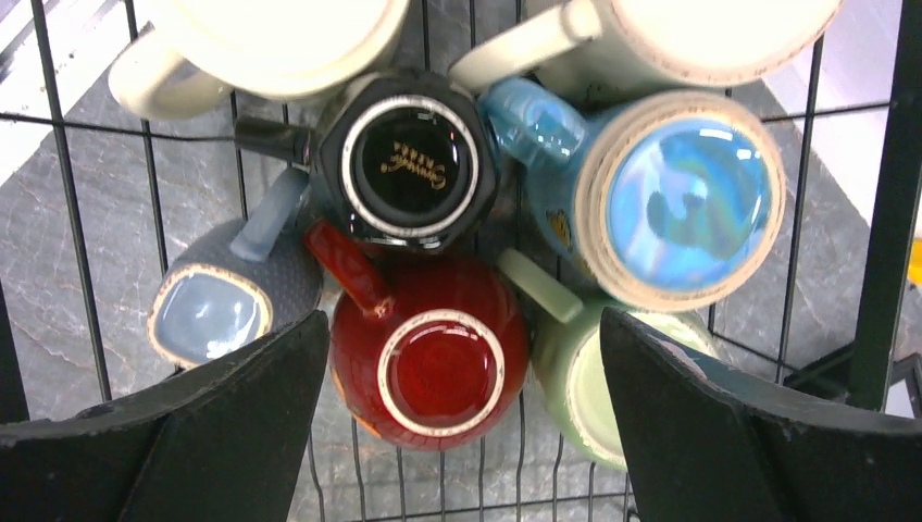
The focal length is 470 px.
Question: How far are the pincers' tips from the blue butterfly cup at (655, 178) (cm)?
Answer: roughly 8.7 centimeters

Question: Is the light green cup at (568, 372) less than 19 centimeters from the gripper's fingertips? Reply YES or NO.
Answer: YES

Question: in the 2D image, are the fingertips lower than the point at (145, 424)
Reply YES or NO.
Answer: NO

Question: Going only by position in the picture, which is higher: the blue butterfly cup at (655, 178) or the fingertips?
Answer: the blue butterfly cup at (655, 178)

